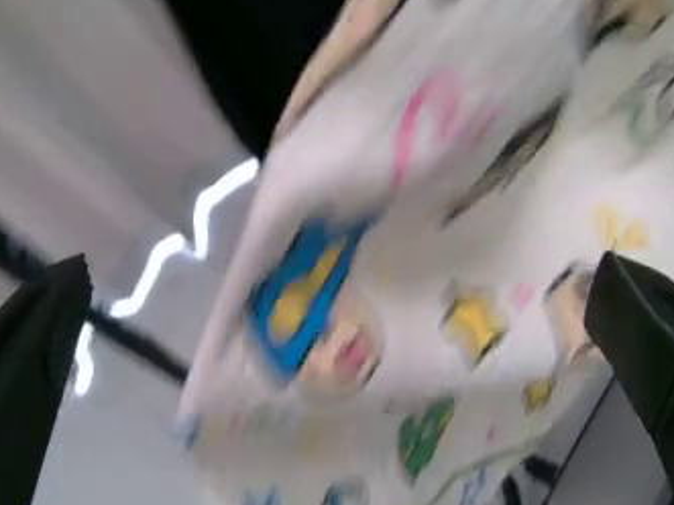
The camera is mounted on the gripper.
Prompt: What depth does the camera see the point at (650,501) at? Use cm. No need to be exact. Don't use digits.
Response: sixty-eight centimetres

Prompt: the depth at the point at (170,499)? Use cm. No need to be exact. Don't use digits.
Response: one hundred nineteen centimetres

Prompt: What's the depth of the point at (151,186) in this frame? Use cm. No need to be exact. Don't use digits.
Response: one hundred fifty-nine centimetres

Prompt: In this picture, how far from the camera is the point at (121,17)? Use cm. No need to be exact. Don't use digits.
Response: one hundred thirty-eight centimetres

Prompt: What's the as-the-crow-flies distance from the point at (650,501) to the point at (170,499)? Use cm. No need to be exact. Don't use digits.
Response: eighty-four centimetres

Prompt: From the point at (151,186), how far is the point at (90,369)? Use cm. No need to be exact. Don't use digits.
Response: forty-six centimetres

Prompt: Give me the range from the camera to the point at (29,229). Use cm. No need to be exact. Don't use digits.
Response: one hundred thirty-eight centimetres

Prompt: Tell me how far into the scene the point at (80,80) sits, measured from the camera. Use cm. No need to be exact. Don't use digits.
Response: one hundred thirty-eight centimetres

